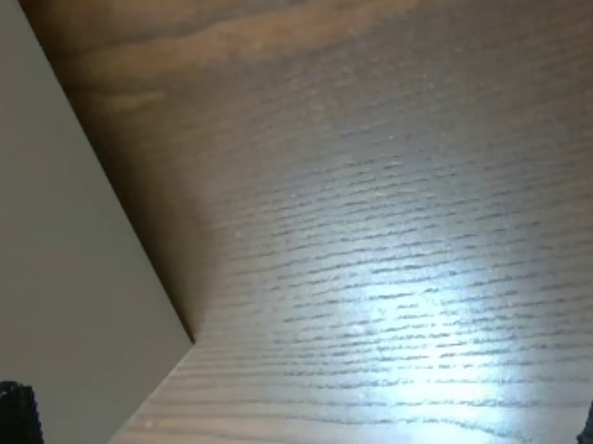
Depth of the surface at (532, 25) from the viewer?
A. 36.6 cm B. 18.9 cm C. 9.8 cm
B

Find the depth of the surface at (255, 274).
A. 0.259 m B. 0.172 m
A

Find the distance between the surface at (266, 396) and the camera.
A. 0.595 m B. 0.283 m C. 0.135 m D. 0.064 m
B

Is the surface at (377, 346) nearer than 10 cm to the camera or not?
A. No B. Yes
A

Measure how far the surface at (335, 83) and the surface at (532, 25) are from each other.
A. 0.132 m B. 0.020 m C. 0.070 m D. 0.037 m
C

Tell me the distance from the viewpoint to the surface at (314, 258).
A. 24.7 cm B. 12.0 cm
A

